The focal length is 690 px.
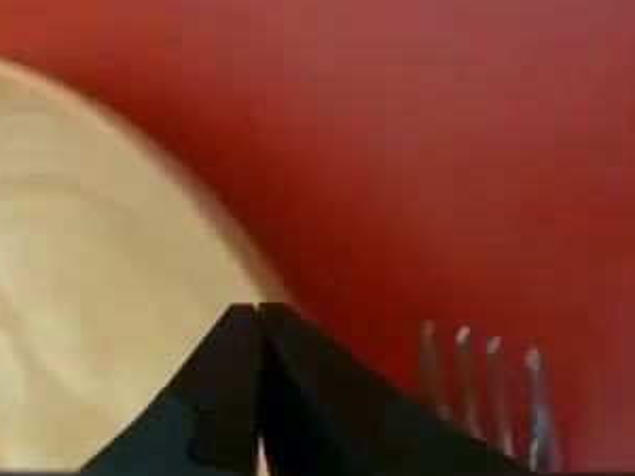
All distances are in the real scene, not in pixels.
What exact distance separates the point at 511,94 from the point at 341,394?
7.3cm

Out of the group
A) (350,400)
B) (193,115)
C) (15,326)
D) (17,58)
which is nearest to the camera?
(350,400)

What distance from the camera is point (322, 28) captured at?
0.14 m

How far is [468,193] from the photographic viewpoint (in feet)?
0.45

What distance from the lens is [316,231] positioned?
154 mm

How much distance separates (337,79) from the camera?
0.14 metres

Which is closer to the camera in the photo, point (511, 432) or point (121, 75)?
point (511, 432)

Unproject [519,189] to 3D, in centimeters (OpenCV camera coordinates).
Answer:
(3.5, -0.9, 13.1)

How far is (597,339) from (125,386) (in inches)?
5.04

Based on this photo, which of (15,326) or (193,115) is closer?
(193,115)

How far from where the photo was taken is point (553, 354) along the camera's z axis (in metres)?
0.14

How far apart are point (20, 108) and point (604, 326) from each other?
144 mm

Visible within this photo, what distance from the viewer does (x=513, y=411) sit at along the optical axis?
0.14m

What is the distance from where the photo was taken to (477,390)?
0.477 ft

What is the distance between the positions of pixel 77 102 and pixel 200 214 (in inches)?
1.55

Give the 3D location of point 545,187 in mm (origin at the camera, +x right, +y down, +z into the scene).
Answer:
(39, -9, 129)

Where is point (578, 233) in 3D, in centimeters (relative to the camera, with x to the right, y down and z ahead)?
(4.4, -0.1, 12.8)

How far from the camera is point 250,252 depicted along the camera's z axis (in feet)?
0.43

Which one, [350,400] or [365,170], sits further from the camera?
[365,170]

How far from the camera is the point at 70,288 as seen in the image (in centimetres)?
20.1

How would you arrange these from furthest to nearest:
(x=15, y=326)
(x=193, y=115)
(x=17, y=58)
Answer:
(x=15, y=326)
(x=17, y=58)
(x=193, y=115)

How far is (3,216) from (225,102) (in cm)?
9.6

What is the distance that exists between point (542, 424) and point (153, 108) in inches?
4.36
